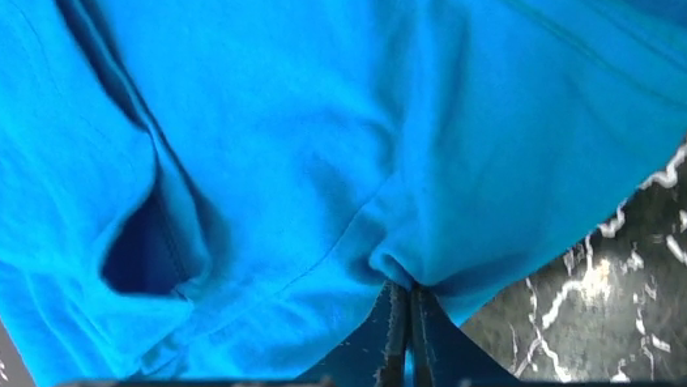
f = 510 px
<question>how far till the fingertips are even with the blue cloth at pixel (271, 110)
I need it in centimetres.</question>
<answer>3.0</answer>
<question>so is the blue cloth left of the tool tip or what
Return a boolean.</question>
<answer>true</answer>
